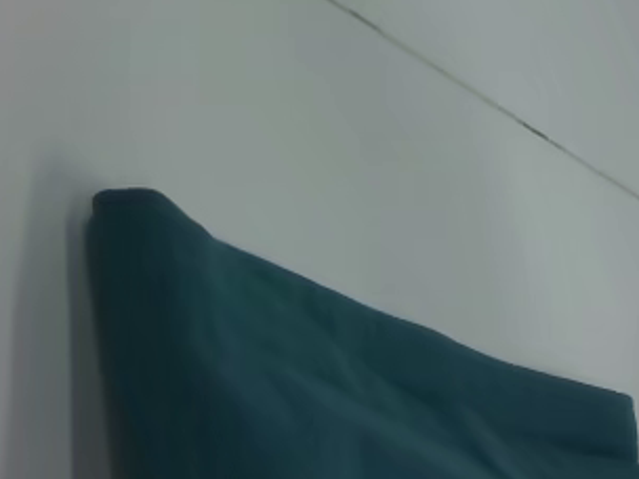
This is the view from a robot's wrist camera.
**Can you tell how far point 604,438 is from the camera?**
I'd say 41.0 cm.

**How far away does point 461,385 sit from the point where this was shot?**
36.2 cm from the camera.

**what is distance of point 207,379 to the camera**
It's roughly 26.8 cm from the lens.

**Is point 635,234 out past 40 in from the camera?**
Nope.

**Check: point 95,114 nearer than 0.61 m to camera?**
Yep.

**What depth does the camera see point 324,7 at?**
41.9 cm or so.

